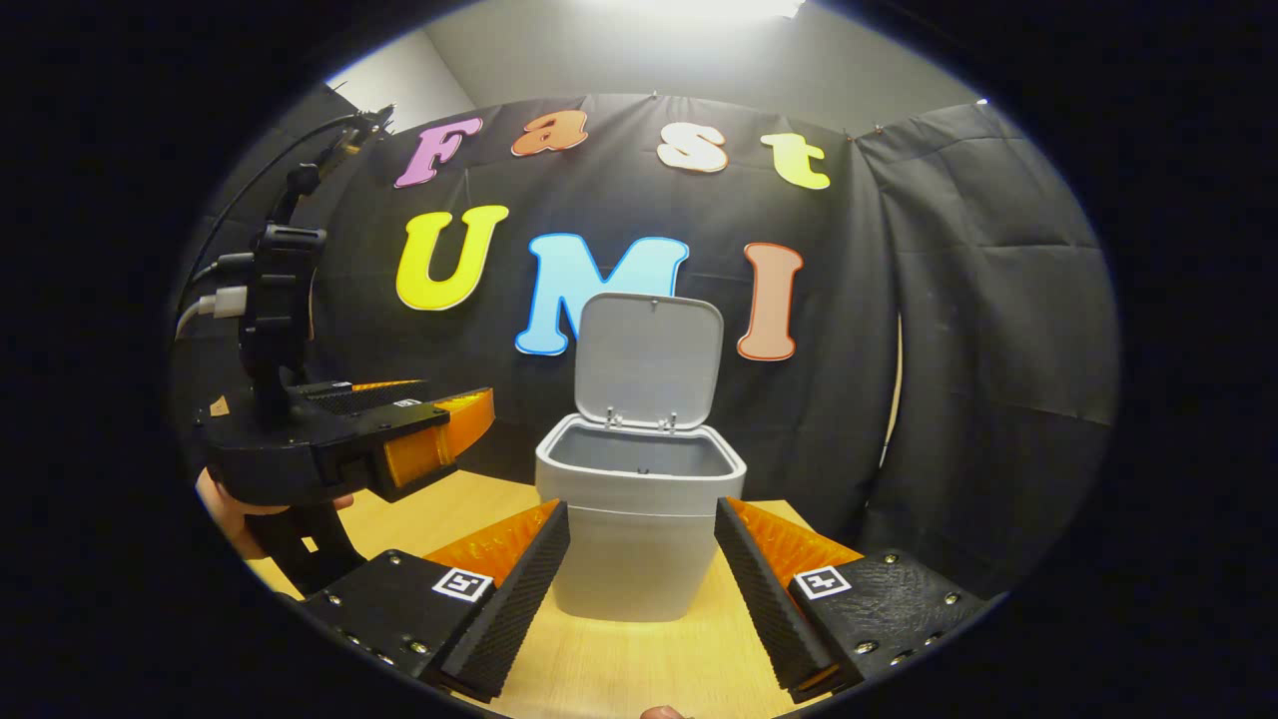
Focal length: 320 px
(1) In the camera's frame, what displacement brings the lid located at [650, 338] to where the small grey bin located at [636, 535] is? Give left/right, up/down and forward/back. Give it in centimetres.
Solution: 1.6 left, 22.8 down and 15.2 back
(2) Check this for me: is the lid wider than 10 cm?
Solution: yes
